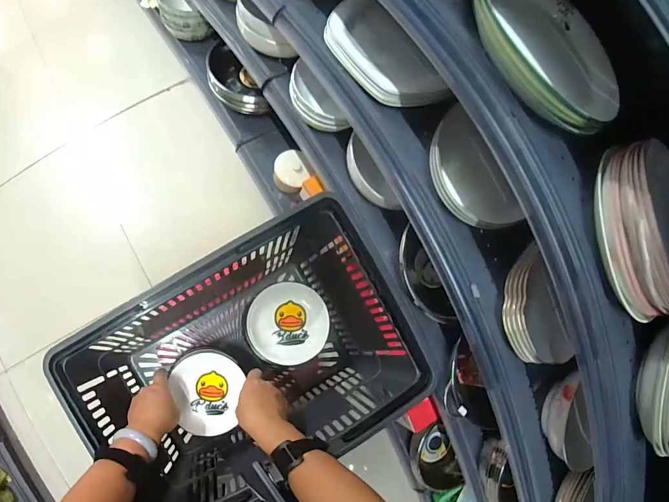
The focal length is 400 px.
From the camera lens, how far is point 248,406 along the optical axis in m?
0.501

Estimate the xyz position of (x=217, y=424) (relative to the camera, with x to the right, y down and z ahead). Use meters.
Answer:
(-0.169, 0.270, 0.556)

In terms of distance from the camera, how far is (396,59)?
1.999 ft

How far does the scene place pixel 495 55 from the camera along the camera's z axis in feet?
1.123

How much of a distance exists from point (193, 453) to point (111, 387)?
0.223m

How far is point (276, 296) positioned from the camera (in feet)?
2.078

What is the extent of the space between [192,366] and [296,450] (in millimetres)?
249

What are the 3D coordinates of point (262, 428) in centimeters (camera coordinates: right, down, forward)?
(-8.2, 22.5, 46.6)

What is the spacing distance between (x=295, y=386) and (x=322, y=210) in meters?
0.373

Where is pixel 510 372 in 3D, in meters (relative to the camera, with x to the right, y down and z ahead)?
(0.316, 0.194, 0.617)

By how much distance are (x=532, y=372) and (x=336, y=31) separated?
63.7cm

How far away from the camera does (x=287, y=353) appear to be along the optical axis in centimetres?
60.9

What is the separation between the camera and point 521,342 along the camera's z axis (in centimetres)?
56.1

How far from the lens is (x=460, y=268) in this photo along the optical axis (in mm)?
602

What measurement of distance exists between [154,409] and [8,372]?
96.2 centimetres

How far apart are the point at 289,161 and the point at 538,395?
0.812 meters

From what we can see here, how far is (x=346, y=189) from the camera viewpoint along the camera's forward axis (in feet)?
2.792

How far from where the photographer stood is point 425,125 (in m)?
0.622
